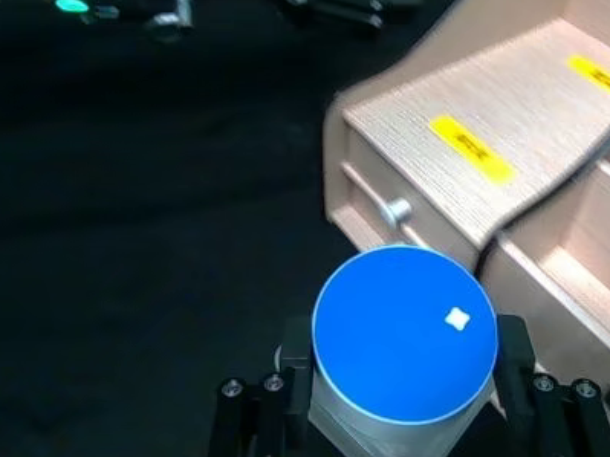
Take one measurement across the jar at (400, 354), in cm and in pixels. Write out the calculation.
Actual size ≈ 4.7 cm
Opposite edges: (312, 353), (495, 356)
Apparent size = √((495 - 312)² + (356 - 353)²) = 183 px
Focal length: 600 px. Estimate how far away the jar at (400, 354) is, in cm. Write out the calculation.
Distance = focal length × actual size / apparent size = 600 × 4.7 / 183 = 15.4 cm
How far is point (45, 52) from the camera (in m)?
0.468
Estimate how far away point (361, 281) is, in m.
0.164
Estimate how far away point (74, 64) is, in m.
0.460
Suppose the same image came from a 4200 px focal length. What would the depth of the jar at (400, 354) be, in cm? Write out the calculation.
Distance = focal length × actual size / apparent size = 4200 × 4.7 / 183 = 107.9 cm
